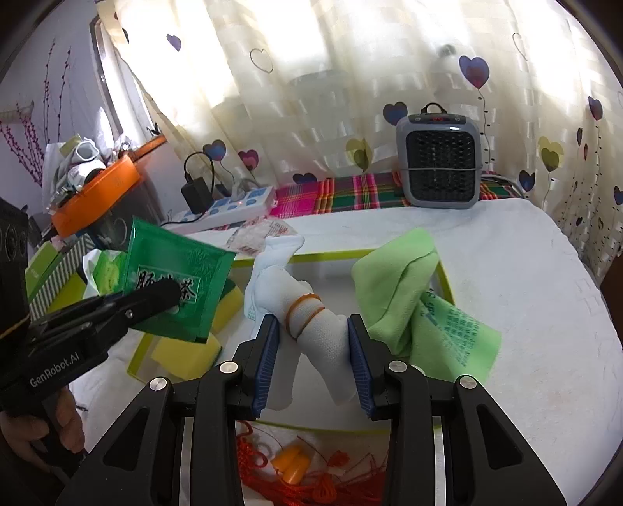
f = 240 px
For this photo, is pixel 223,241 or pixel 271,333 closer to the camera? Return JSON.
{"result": "pixel 271,333"}
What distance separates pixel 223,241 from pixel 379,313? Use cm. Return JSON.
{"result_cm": 28.8}
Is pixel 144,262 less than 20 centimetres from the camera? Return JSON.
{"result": true}
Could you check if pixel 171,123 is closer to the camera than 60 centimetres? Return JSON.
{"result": true}
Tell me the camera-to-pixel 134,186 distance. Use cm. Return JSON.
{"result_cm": 45.6}
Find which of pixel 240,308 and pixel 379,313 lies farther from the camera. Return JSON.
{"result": "pixel 240,308"}
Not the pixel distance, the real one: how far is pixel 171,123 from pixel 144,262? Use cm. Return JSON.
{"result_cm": 42.0}
